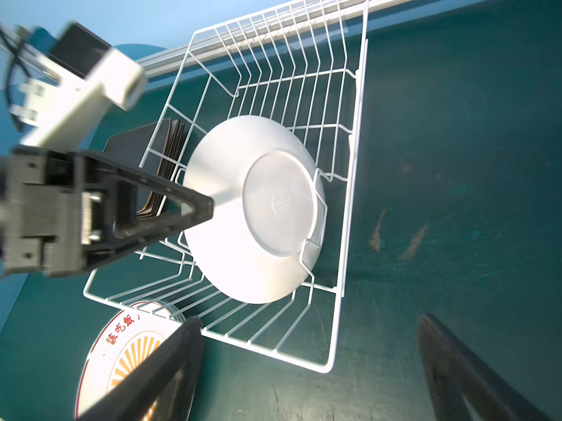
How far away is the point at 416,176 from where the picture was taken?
0.305 meters

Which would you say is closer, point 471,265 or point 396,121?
point 471,265

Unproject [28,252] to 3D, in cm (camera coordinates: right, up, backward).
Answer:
(-13.7, -2.1, -14.7)

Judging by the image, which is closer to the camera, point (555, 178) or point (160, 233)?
point (160, 233)

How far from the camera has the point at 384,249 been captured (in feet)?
0.977

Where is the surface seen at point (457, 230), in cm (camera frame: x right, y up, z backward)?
(21.5, -2.2, -26.8)

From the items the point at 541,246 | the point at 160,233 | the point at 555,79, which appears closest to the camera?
the point at 160,233

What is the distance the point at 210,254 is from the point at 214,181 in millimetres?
60

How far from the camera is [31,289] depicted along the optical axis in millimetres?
611

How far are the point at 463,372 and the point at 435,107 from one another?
0.361 metres

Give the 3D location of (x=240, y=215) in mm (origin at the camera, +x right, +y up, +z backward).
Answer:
(-35, -3, -218)

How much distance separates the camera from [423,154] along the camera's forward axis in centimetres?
30.9

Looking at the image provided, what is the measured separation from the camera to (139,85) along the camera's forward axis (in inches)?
7.33

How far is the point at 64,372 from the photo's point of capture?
1.591ft

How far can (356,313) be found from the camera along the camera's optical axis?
293mm

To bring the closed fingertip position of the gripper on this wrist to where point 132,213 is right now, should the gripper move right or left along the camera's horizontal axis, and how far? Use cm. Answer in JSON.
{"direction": "left", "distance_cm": 10.2}

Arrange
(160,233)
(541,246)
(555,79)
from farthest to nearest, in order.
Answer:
1. (555,79)
2. (541,246)
3. (160,233)

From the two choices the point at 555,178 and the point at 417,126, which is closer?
the point at 555,178

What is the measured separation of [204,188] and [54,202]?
0.091 metres

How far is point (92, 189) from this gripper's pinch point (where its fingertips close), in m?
0.140

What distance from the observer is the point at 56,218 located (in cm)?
14.7

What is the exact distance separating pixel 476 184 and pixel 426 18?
0.988ft

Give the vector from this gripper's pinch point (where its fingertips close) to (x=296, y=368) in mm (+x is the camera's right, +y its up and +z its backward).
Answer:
(13, -139, -208)

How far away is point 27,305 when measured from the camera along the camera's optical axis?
59.7 centimetres

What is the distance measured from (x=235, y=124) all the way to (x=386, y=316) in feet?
0.874

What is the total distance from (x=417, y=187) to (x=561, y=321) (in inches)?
7.16

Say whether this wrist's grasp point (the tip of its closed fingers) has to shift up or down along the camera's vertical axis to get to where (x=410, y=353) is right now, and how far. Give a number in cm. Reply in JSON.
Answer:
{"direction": "down", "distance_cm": 10.4}
